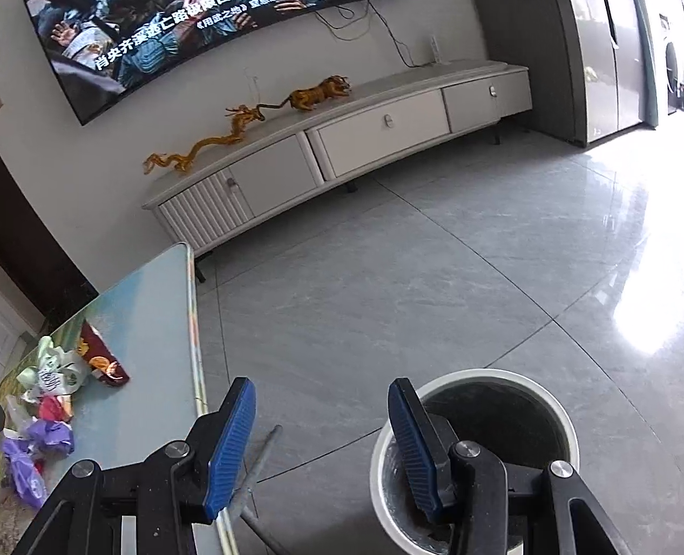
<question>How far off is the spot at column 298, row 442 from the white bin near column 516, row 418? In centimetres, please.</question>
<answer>46.8</answer>
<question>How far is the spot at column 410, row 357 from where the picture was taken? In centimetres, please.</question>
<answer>74.5</answer>
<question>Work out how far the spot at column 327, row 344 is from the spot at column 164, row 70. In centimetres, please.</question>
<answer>115.7</answer>
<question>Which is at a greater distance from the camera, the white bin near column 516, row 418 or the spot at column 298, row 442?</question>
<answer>spot at column 298, row 442</answer>
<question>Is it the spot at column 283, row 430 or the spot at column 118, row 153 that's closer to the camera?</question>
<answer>spot at column 283, row 430</answer>
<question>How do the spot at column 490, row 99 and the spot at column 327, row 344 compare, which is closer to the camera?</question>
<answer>spot at column 327, row 344</answer>
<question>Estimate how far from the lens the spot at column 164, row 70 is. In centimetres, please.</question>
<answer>94.5</answer>
